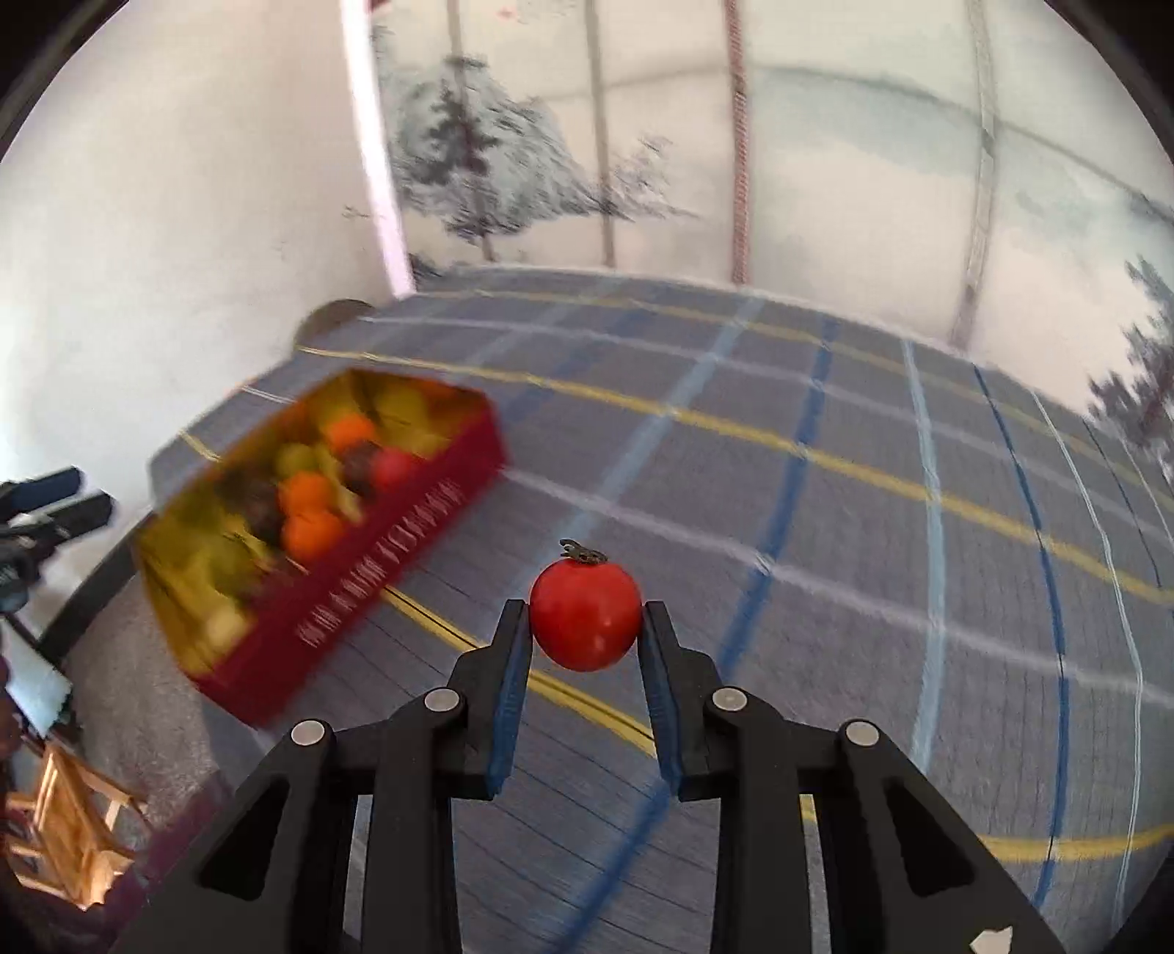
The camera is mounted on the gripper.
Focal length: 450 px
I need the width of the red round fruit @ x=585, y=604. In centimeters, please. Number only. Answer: 3.0
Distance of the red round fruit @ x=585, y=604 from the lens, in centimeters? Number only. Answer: 10.9
